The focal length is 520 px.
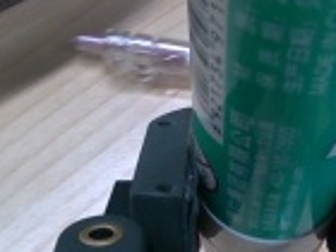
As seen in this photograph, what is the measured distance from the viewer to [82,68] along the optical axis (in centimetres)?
18.0

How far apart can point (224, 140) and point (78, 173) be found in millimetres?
97

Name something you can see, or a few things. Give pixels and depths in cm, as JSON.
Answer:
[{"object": "glossy green plastic glue stick", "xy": [291, 63], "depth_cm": 5.5}]

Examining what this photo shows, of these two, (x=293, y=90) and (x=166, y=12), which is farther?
(x=166, y=12)

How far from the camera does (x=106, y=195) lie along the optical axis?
6.14 inches

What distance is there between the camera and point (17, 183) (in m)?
0.155

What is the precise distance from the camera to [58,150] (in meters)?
0.163

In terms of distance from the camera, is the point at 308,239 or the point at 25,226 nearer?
the point at 308,239

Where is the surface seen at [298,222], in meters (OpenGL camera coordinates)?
(0.020, -0.015, -0.078)

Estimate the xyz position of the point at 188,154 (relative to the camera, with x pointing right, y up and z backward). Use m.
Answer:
(0.004, -0.005, -0.086)

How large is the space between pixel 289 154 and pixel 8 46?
0.137 meters

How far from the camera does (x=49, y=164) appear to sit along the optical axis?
0.160 meters

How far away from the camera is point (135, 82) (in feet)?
0.588

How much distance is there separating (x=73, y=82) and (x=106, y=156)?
0.030 m

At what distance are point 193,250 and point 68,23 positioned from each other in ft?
0.426

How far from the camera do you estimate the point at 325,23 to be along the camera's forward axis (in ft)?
0.166

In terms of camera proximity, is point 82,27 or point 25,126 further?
point 82,27

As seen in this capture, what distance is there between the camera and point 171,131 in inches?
3.67
